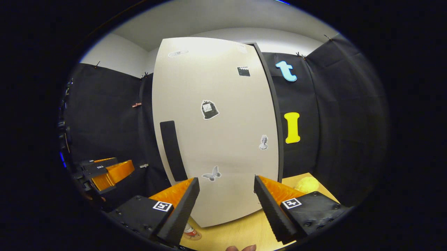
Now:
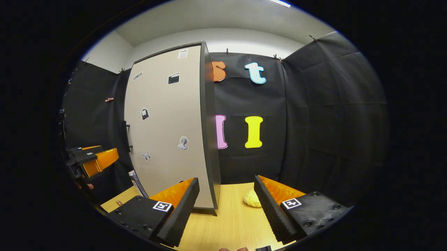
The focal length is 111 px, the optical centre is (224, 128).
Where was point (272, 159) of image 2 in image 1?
[308, 153]
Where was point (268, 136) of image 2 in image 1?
[305, 130]
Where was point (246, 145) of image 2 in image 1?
[287, 141]
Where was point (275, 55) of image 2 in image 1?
[297, 53]
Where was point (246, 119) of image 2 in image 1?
[285, 115]
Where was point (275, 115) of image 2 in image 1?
[308, 110]
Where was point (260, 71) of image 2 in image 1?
[290, 70]
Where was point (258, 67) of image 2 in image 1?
[287, 65]
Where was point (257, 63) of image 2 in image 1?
[285, 62]
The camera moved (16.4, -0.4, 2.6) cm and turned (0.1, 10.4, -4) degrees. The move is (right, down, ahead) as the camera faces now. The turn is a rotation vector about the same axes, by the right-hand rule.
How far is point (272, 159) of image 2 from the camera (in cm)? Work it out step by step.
In image 1: (308, 153)
Lens distortion: too large to triangulate
Estimated depth: about 81.1 cm
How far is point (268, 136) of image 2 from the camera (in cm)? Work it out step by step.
In image 1: (305, 130)
Lens distortion: too large to triangulate
Estimated depth: about 80.0 cm
